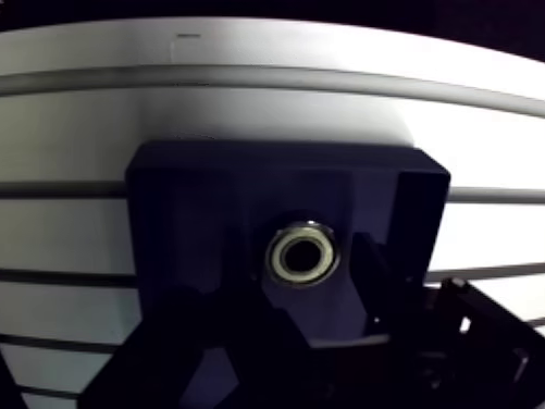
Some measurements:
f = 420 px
Looking at this photo, is the point at [357, 333] or the bearing near [304, 252] farther from where the picture was taken?
Answer: point at [357, 333]
How far does the camera sit from the point at [123, 56]? [inches]
Answer: 5.9
From the camera's viewpoint, is the point at [497, 312] closer in than the point at [161, 89]? Yes or no?
Answer: yes
how far away is the bearing near [304, 252] from the point at [357, 333]
[inches]
Answer: 2.8
Tell me the distance from the viewpoint to the point at [208, 108]. [inches]
Answer: 6.5
The point at [496, 137]: more than 10 inches from the lens or not? Yes or no?
Answer: no
